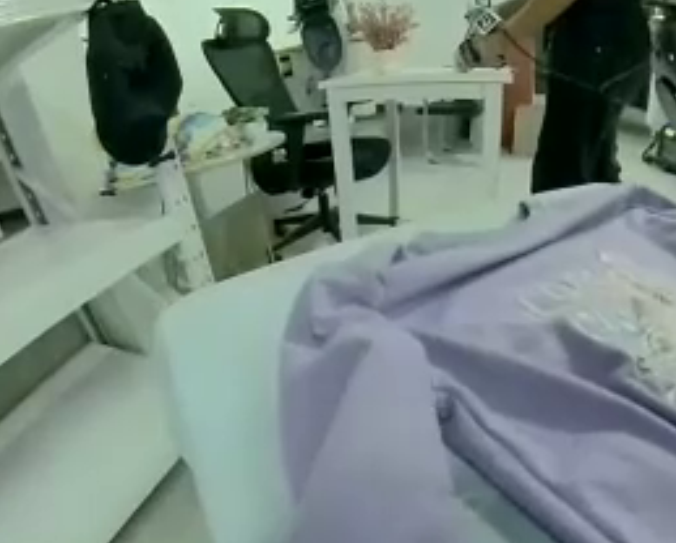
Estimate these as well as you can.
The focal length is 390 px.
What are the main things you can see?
Purple garment, office chair, tables, shelves, black bag, dried flowers, person

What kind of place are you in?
You are in an indoor room with white walls that looks like a workspace or lab.

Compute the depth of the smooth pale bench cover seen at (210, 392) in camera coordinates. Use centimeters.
22.0

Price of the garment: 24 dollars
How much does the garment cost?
24 dollars

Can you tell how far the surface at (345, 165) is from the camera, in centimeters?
148.7

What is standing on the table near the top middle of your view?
It is a bunch of pinkish dried flowers in a pot or vase.

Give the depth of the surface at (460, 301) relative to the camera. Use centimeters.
28.4

